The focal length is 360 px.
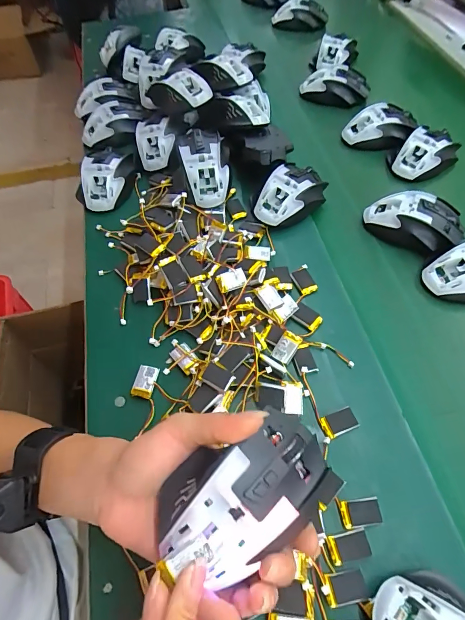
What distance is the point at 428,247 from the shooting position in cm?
44.9

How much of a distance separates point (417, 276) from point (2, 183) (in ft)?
7.17

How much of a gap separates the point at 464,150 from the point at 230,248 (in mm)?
513

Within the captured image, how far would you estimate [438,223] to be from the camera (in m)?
0.44

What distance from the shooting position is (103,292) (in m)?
0.43

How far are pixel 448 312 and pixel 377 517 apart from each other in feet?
0.83

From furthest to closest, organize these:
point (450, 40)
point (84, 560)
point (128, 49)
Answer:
point (450, 40) > point (128, 49) > point (84, 560)

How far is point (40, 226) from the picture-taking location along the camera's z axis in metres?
1.59

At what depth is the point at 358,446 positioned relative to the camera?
325 mm

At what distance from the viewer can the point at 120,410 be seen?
0.35 m

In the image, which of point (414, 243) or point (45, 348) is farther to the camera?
point (45, 348)

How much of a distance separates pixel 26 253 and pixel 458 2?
1.66 m

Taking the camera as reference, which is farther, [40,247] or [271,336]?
[40,247]

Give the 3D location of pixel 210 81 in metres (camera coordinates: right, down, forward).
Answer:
(-0.034, -0.355, 0.564)

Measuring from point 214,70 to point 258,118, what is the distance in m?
0.12

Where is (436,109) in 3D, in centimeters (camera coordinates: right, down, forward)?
(41.7, -41.0, 74.6)

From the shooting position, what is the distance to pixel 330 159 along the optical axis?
60.7 cm

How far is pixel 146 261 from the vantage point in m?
0.42

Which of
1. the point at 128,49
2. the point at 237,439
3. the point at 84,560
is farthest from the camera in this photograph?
the point at 128,49

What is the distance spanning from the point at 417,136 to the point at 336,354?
37.0cm

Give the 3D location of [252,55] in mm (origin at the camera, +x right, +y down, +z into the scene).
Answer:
(36, -464, 662)

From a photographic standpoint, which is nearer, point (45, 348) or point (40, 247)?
point (45, 348)

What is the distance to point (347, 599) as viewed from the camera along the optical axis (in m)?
0.26
